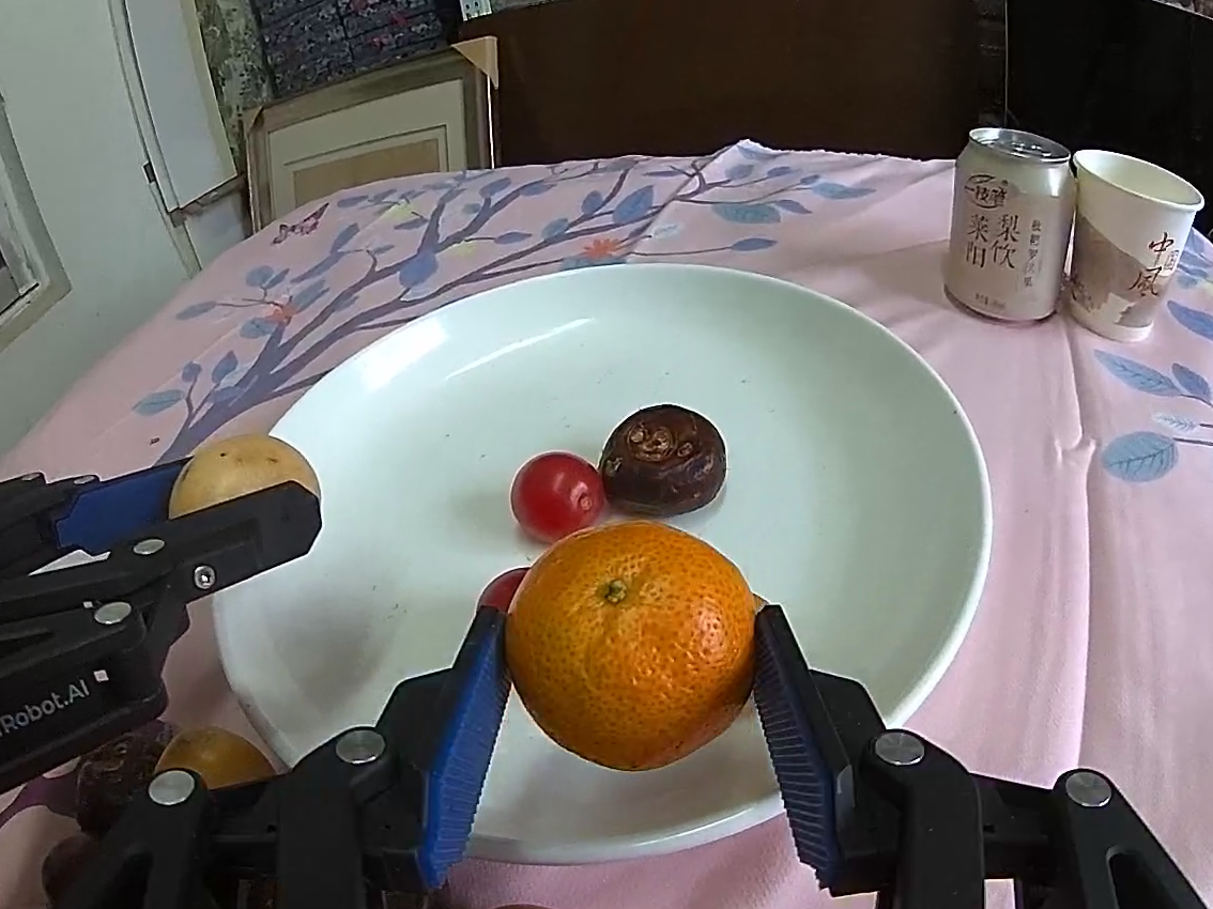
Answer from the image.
To reach the white plate at (851, 511) from the image centre, should the gripper move away from or towards the image's left edge? away from
A shout from the camera bounces off each object. Which of the orange at (631, 622) or the dark brown fruit at (661, 463) sends its echo back quicker? the orange
Taking x to grow rightward, would the offset dx = x_object - x_centre for the white plate at (851, 511) be positive or negative? positive
In a re-render with exponential distance fog, which would show stronger contrast, the orange at (631, 622) or the dark brown fruit at (661, 463)? the orange
